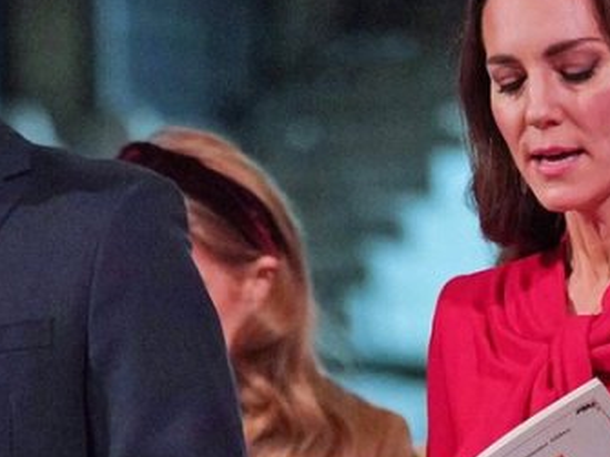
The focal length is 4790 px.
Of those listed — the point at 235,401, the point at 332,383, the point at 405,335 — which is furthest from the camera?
the point at 405,335

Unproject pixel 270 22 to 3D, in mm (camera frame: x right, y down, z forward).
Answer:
(-100, -592, 13806)

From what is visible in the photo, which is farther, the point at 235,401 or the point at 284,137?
the point at 284,137

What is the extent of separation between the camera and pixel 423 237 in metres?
13.4

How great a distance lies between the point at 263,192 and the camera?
776 centimetres

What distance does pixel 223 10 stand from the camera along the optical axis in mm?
13725

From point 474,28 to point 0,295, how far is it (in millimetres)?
846

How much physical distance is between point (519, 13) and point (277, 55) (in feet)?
27.5

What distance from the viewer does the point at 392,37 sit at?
13.9 metres

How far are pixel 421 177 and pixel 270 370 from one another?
585cm

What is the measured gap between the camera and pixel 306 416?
24.8 feet

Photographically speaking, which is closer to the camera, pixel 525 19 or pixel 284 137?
pixel 525 19

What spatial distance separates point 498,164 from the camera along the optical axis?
18.7 ft

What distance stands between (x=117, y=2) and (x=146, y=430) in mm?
8826

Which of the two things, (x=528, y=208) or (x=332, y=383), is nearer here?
(x=528, y=208)

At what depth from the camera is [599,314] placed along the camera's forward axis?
17.5 feet

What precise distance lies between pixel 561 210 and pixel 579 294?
0.15m

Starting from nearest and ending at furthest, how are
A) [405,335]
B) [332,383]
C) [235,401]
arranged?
[235,401] → [332,383] → [405,335]

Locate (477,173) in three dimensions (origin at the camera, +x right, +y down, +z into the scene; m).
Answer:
(0.21, -0.07, 5.74)

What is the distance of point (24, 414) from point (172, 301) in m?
0.25

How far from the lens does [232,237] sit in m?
7.69

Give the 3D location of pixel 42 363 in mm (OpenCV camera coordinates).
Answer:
(-272, 140, 4965)

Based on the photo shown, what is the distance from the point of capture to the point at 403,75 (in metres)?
13.8
